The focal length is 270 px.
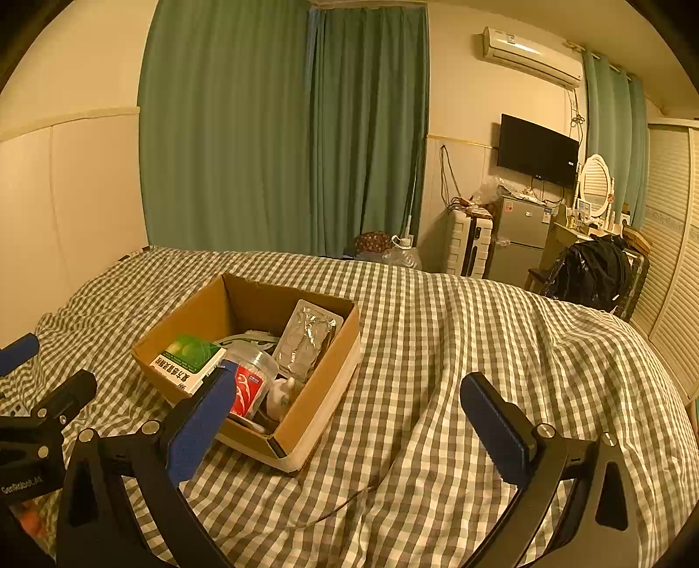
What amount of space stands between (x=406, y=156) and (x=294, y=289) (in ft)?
6.526

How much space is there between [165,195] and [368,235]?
164.8 centimetres

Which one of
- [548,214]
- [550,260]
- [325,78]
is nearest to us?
[548,214]

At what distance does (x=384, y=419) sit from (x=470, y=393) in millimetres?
216

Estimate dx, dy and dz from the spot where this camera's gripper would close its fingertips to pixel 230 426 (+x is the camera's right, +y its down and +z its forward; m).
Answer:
(-0.096, 0.070, 0.052)

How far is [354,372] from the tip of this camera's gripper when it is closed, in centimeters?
23.1

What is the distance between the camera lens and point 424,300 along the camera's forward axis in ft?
1.544

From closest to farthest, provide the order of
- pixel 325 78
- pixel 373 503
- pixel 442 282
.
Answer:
pixel 373 503 → pixel 442 282 → pixel 325 78

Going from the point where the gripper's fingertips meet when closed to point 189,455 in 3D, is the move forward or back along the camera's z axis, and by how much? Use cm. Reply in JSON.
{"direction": "back", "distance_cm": 6.8}

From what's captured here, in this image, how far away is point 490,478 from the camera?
0.194 metres

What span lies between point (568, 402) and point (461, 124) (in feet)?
6.766

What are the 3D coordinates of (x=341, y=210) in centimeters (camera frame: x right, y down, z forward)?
(-6.2, -69.9, 221.2)

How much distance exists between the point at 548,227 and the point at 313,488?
1.938 meters

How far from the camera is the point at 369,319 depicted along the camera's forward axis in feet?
1.440

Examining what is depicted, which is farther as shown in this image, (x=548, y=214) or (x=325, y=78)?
(x=325, y=78)

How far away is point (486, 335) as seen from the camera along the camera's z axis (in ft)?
1.222

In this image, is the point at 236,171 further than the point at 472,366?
Yes

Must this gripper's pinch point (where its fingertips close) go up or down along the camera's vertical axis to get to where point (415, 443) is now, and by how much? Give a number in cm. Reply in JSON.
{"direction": "down", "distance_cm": 11.5}

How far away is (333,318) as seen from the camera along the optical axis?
319mm

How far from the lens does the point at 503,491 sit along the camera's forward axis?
17.4 cm

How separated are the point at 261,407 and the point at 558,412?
35.0 cm

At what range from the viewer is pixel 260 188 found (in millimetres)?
1430

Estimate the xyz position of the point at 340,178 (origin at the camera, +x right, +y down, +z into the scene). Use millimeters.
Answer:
(-72, -940, 2087)

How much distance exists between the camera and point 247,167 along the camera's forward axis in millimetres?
1261

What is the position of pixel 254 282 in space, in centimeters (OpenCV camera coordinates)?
(-12.9, -1.4, 35.2)

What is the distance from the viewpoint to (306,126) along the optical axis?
1.851 metres

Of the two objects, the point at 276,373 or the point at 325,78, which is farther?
the point at 325,78
